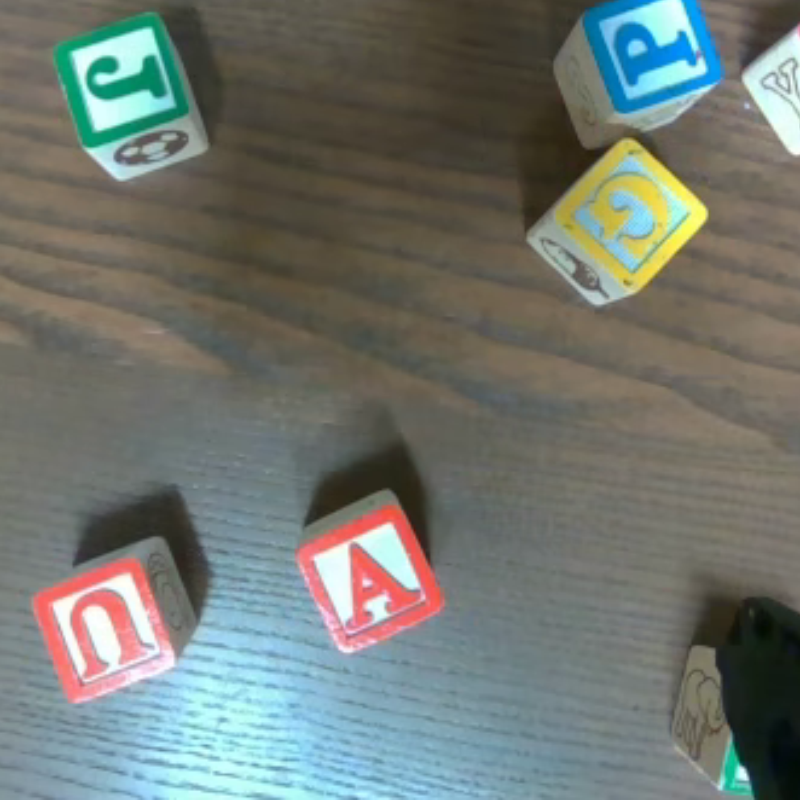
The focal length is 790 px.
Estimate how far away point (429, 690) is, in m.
0.227
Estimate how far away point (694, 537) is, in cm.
22.7
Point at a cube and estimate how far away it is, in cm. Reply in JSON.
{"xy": [363, 581], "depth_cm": 19.8}
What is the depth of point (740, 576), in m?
0.226
